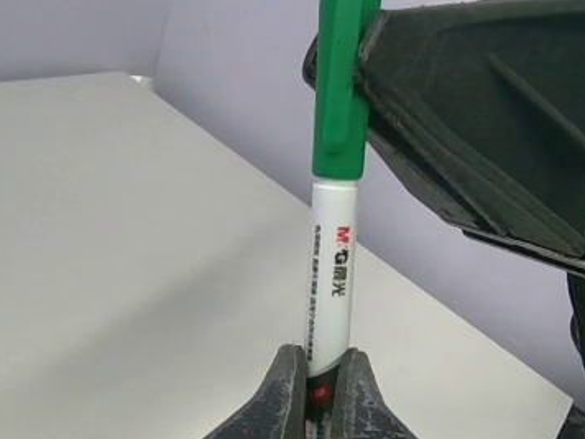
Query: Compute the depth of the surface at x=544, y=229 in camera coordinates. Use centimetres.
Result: 15.7cm
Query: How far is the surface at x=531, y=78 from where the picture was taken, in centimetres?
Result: 15.2cm
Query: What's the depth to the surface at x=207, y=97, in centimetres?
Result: 89.1cm
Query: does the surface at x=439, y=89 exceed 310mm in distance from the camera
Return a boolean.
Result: false
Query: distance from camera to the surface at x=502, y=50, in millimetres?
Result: 148mm
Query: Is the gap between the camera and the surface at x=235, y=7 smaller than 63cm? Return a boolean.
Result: false
